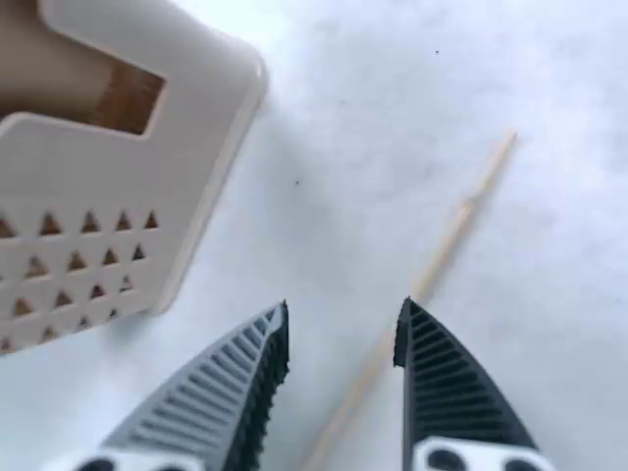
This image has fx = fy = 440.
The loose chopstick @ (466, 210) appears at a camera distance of 0.172 m.
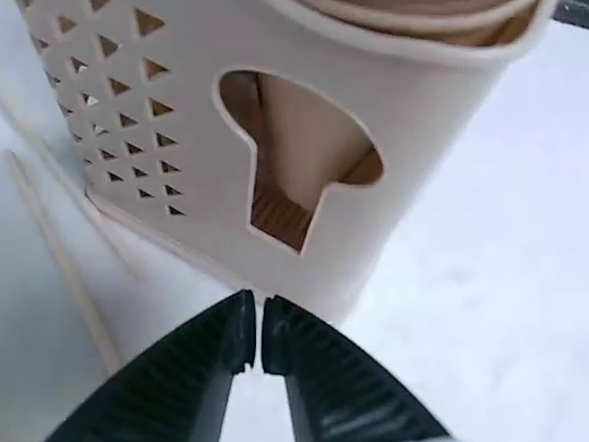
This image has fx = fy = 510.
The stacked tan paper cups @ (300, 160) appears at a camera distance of 0.154 m.
